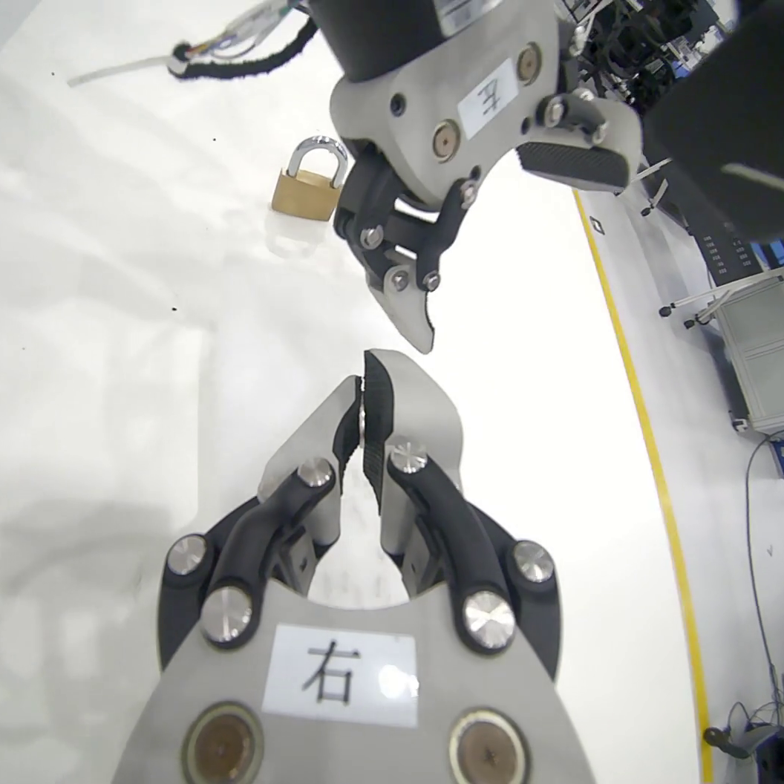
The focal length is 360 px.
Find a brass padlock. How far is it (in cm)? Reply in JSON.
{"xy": [305, 194], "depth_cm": 24.9}
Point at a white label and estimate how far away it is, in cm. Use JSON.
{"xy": [325, 673], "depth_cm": 4.9}
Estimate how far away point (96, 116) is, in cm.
22.8
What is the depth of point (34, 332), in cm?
17.1
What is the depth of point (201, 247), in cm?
22.6
